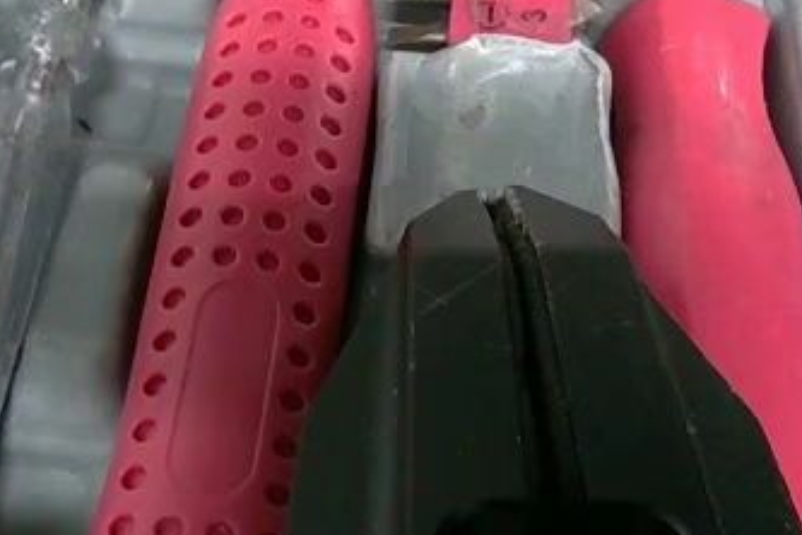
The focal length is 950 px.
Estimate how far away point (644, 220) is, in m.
0.109
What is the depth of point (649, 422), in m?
0.061
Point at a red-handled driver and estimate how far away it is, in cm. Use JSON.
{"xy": [716, 232], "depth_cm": 10.4}
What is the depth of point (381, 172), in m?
0.112
